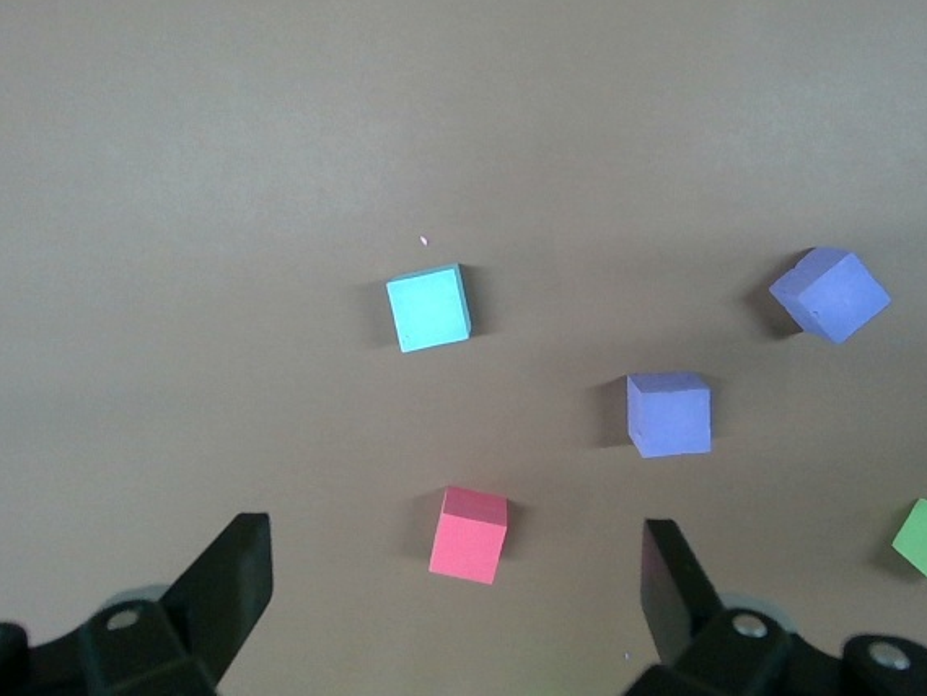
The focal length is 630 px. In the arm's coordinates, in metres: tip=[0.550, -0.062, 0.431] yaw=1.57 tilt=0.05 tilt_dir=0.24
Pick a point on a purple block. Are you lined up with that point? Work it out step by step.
Purple block: pixel (667, 403)
Spot straight below the gripper: (481, 315)
Gap right in the image ≈ 0.163 m
Gap up in the image ≈ -0.073 m
Image right, in the arm's axes = (cos(yaw), sin(yaw)) = (cos(1.57), sin(1.57)) = (0.001, 1.000)
Image up, in the arm's axes = (-sin(yaw), cos(yaw)) = (-1.000, 0.001)
Move = gap right × image right + gap up × image up = 0.163 × (0.001, 1.000) + (-0.073) × (-1.000, 0.001) = (0.073, 0.163) m
Goal = tip + move = (0.550, -0.062) + (0.073, 0.163) = (0.623, 0.101) m
Distance to move = √(0.073² + 0.163²) = 0.179 m
Lined up (within 0.02 m)? 0.179 ≥ 0.02, so no
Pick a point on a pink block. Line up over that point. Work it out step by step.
Pink block: pixel (471, 524)
Spot straight below the gripper: (481, 315)
Gap right in the image ≈ -0.011 m
Gap up in the image ≈ -0.185 m
Image right, in the arm's axes = (cos(yaw), sin(yaw)) = (cos(1.57), sin(1.57)) = (0.001, 1.000)
Image up, in the arm's axes = (-sin(yaw), cos(yaw)) = (-1.000, 0.001)
Move = gap right × image right + gap up × image up = -0.011 × (0.001, 1.000) + (-0.185) × (-1.000, 0.001) = (0.185, -0.011) m
Goal = tip + move = (0.550, -0.062) + (0.185, -0.011) = (0.735, -0.073) m
Distance to move = √(0.185² + (-0.011)²) = 0.185 m
Lined up before the move (within 0.02 m)? 0.185 ≥ 0.02, so no
